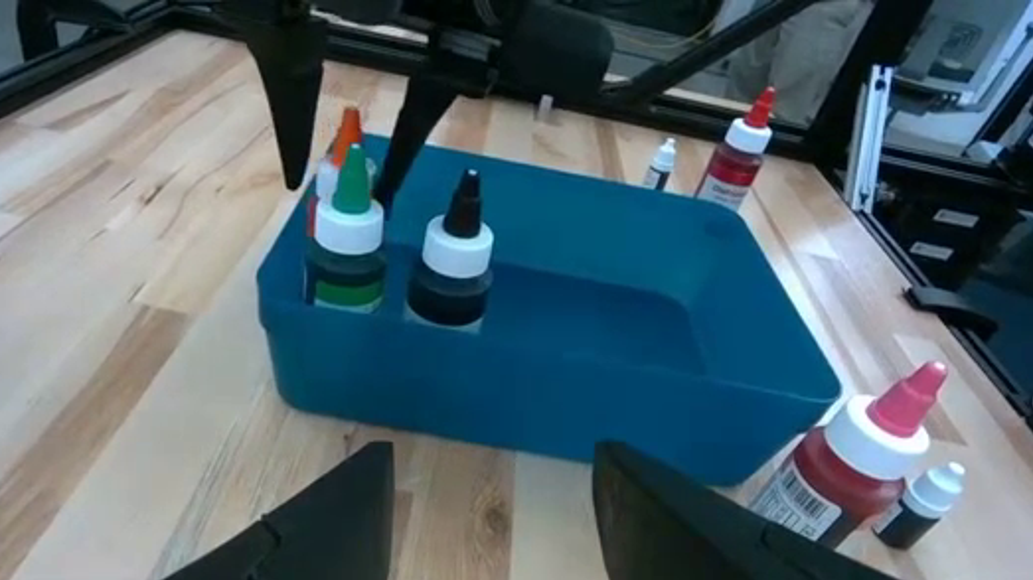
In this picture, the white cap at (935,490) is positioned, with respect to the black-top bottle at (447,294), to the right.
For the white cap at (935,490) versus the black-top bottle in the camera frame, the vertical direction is down.
